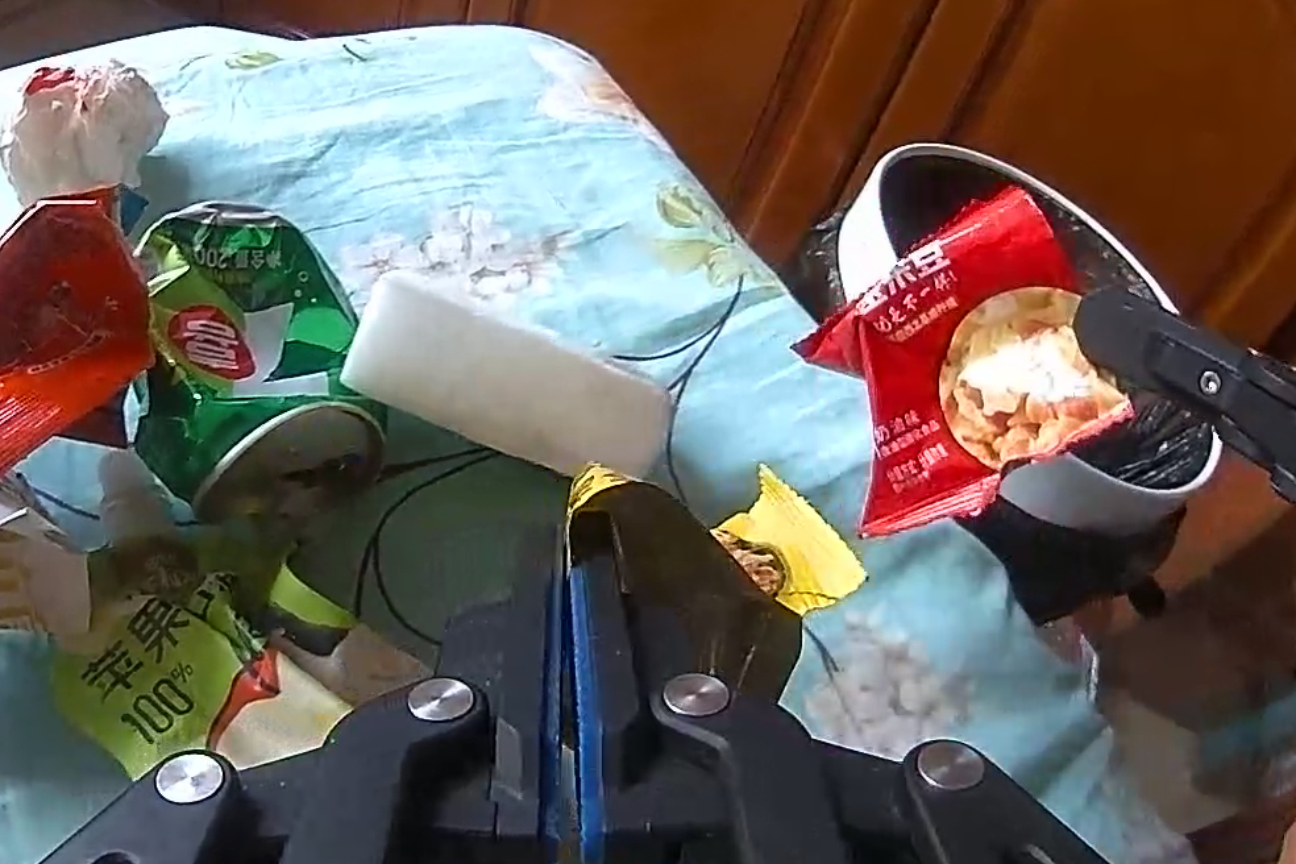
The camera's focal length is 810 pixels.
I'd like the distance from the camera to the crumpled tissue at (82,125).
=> around 22.8 centimetres
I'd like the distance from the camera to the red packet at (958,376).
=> around 18.0 centimetres
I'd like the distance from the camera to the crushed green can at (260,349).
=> around 20.2 centimetres
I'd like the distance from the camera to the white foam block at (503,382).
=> around 18.9 centimetres
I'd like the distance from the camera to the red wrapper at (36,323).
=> around 15.1 centimetres
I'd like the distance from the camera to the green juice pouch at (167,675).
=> around 14.6 centimetres
